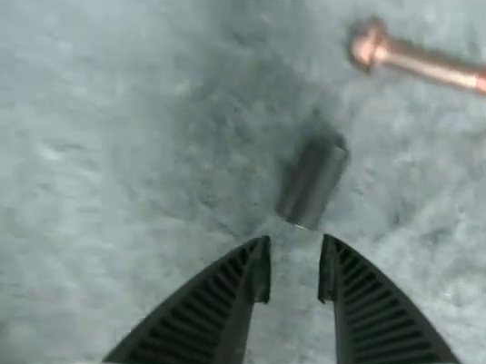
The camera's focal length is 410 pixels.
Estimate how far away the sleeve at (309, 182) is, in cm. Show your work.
Real size ≈ 4.0 cm
Edges: (291, 223), (333, 133)
Size in the image = √((333 − 291)² + (223 − 133)²) = 99 px
Depth = focal length × real size / size in the image = 410 × 4.0 / 99 = 16.6 cm
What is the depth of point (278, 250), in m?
0.169
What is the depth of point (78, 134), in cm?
18.9
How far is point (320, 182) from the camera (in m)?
0.156
